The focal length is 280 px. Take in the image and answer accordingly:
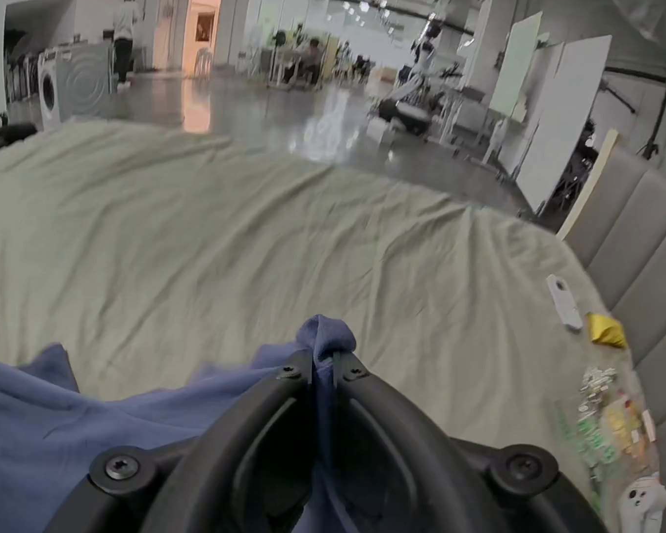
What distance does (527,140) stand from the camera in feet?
7.949

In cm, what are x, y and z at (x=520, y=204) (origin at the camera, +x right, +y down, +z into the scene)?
(186.3, -56.5, 231.4)

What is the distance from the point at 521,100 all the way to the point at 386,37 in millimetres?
4341

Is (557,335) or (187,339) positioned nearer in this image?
(187,339)

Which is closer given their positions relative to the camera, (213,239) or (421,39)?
(213,239)

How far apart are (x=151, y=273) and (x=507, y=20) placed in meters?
6.116

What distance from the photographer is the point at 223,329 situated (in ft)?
0.973

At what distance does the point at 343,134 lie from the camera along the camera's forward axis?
271.4cm

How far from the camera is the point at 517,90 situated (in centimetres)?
233.9

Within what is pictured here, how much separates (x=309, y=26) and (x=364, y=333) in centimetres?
732.7

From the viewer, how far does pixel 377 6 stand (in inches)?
178.75

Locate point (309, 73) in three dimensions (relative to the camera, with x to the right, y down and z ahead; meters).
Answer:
(-0.442, -3.715, 4.504)

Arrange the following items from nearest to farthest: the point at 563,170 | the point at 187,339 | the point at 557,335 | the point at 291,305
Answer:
the point at 187,339, the point at 291,305, the point at 557,335, the point at 563,170

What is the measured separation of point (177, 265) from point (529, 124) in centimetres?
359.6

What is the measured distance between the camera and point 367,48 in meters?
5.102

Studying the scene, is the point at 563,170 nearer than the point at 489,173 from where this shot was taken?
Yes

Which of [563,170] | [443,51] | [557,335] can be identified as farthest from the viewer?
[443,51]

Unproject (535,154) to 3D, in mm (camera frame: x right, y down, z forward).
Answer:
(2106, -1084, 2225)

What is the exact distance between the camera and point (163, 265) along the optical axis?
338 millimetres

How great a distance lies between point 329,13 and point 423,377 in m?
7.453

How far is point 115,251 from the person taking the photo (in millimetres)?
329

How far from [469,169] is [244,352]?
3.205 metres

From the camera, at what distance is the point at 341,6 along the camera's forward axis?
4.563 m
